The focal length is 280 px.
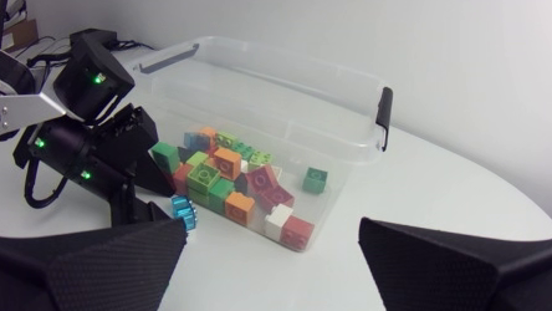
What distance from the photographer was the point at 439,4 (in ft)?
1.482

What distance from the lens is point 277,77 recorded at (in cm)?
39.3

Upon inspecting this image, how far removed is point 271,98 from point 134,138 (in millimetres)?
219

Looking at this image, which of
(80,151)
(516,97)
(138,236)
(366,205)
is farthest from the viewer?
(516,97)

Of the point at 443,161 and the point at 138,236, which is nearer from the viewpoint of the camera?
the point at 138,236

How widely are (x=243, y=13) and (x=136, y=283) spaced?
2.435ft

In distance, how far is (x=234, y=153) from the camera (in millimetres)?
275

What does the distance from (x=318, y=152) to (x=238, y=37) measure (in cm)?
61.8

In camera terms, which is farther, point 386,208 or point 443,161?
point 443,161

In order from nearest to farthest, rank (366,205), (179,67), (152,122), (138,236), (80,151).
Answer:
(138,236)
(80,151)
(152,122)
(179,67)
(366,205)

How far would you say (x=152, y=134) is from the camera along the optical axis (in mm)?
254

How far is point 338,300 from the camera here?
0.278 m

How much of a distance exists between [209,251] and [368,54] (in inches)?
20.67

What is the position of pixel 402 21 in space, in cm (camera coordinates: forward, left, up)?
(51.3, -27.0, 28.5)

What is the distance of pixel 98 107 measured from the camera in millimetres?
220

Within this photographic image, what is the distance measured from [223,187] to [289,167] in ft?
0.350

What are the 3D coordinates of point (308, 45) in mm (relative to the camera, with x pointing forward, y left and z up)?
(647, -80, 266)

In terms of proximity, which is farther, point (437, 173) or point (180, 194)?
point (437, 173)

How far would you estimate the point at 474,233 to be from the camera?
14.70 inches

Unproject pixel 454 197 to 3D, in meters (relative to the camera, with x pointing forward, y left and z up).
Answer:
(0.445, -0.329, -0.078)

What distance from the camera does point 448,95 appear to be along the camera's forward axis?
21.24 inches

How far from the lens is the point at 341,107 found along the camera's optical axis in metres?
0.367

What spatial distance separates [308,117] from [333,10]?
33.9 centimetres
